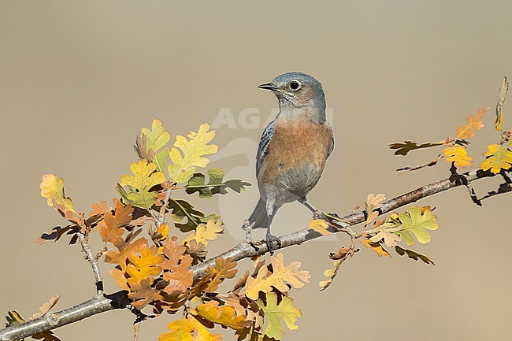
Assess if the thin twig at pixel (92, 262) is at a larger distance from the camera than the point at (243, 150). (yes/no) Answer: no
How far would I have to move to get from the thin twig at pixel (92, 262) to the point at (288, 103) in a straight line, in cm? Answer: approx. 33.1cm
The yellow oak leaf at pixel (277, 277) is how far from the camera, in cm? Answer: approx. 56.4cm
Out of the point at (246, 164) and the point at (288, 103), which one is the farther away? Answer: the point at (288, 103)
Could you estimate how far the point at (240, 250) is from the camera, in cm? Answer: approx. 60.5cm
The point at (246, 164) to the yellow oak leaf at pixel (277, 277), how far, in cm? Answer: approx. 17.8cm
